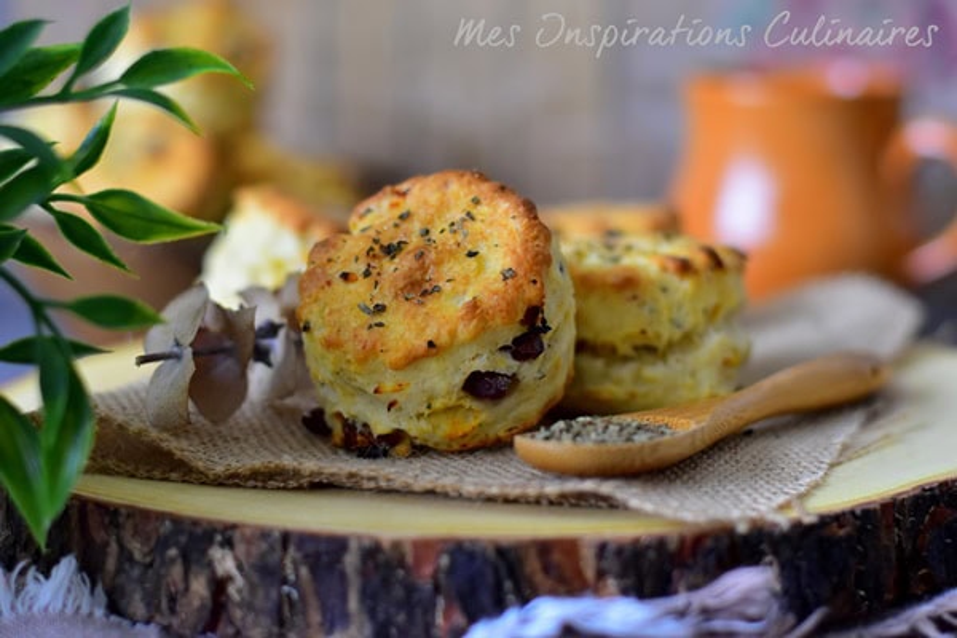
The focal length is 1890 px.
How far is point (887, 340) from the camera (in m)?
0.583
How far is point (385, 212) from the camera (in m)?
0.486
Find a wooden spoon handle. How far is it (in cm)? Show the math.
Location: (806, 388)
Edges: (712, 417), (887, 366)
Apparent size = sqrt((887 - 712)**2 + (417 - 366)**2) = 182 px
Actual size ~ 4.8 cm
Depth = focal length * actual size / apparent size = 1890 * 4.8 / 182 = 49.8 cm
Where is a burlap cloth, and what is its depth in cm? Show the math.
Location: (503, 474)
Edges: (88, 468), (879, 404)
Apparent size = sqrt((879 - 88)**2 + (468 - 404)**2) = 794 px
Actual size ~ 18.8 cm
Depth = focal length * actual size / apparent size = 1890 * 18.8 / 794 = 44.8 cm
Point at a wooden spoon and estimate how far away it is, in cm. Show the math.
Location: (696, 420)
Edges: (527, 461), (887, 369)
Apparent size = sqrt((887 - 527)**2 + (461 - 369)**2) = 372 px
Actual size ~ 8.8 cm
Depth = focal length * actual size / apparent size = 1890 * 8.8 / 372 = 44.7 cm
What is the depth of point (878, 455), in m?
0.466
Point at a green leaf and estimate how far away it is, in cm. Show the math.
Location: (63, 423)
Edges: (59, 342), (61, 509)
Apparent size = sqrt((61 - 59)**2 + (509 - 342)**2) = 167 px
Actual size ~ 3.5 cm
Depth = focal length * actual size / apparent size = 1890 * 3.5 / 167 = 39.6 cm
